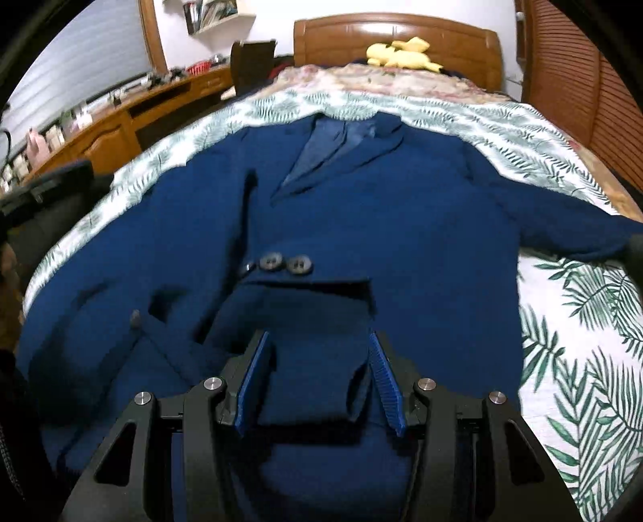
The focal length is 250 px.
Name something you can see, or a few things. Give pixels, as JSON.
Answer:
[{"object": "wooden desk", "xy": [121, 121]}]

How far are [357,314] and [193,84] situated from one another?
182.3cm

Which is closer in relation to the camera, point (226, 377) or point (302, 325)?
point (226, 377)

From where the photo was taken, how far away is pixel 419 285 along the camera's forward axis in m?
0.142

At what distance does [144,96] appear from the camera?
84.1cm

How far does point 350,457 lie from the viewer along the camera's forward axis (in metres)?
0.085

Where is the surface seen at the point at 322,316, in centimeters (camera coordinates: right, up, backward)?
(0.0, -2.2, -12.6)

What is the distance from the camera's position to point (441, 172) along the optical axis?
227 millimetres

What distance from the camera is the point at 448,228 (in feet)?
0.546

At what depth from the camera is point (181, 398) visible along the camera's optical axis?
6.7 centimetres

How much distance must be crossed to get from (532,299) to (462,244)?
0.251 feet

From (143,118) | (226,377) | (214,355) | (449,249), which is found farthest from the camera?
(143,118)

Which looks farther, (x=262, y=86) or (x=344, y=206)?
(x=262, y=86)

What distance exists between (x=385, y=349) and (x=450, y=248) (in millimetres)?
100

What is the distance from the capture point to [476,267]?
147 mm

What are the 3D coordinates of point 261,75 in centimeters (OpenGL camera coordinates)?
(-39.1, 125.6, -118.0)

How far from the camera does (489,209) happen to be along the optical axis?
17.9cm

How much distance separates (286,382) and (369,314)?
0.058m
